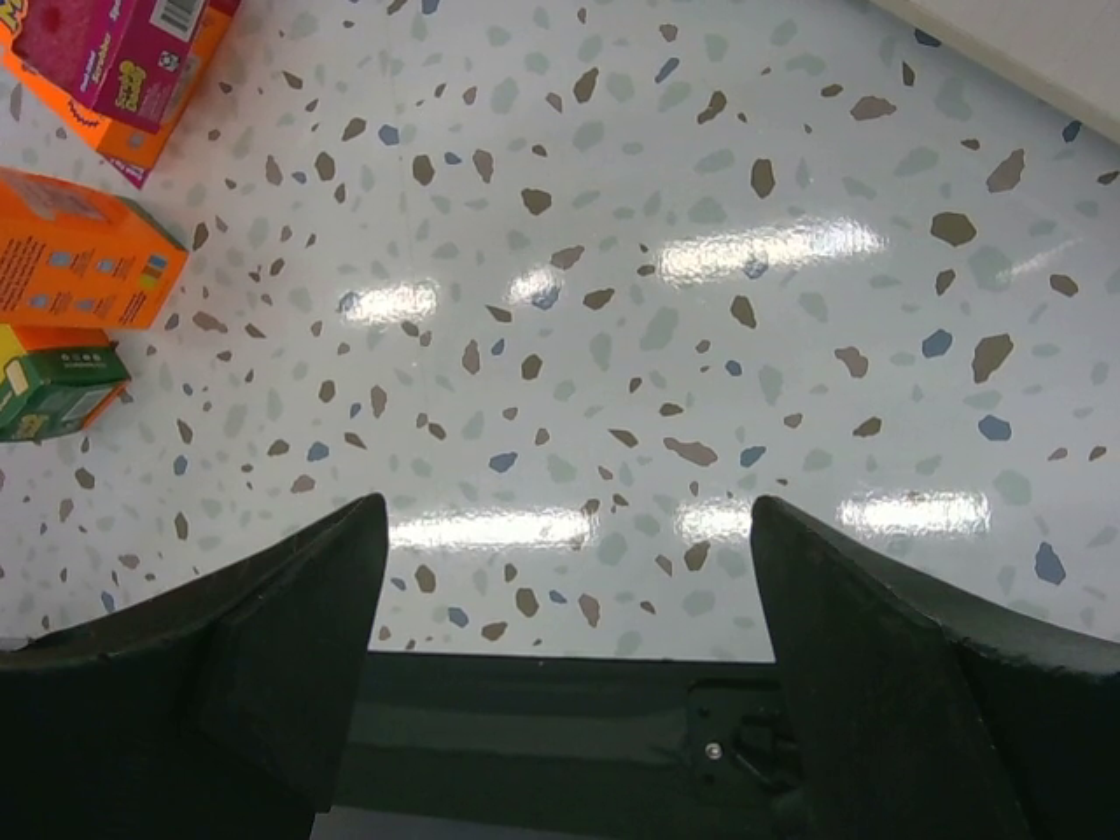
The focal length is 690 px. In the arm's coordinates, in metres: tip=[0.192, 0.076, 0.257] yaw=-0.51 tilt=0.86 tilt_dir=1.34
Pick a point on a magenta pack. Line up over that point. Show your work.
Magenta pack: pixel (118, 53)
Going straight down, the gripper lands at: (707, 438)
Offset right in the image ≈ -0.317 m
Offset up in the image ≈ 0.215 m
Image right, in the arm's axes = (cos(yaw), sin(yaw)) = (cos(-0.51), sin(-0.51)) = (0.873, -0.488)
Image up, in the arm's axes = (-sin(yaw), cos(yaw)) = (0.488, 0.873)
Move = offset right × image right + offset up × image up = -0.317 × (0.873, -0.488) + 0.215 × (0.488, 0.873) = (-0.172, 0.342) m
Goal = tip + move = (0.192, 0.076) + (-0.172, 0.342) = (0.020, 0.418) m
Distance to move = √((-0.172)² + 0.342²) = 0.383 m
Lined up already (within 0.02 m)? 0.383 ≥ 0.02, so no
